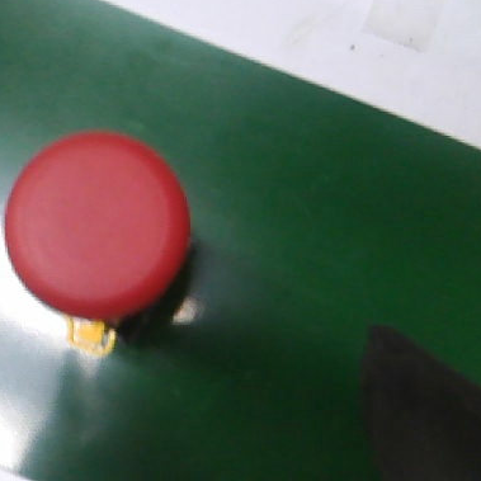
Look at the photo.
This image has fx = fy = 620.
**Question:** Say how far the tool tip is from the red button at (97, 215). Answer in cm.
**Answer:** 3.4 cm

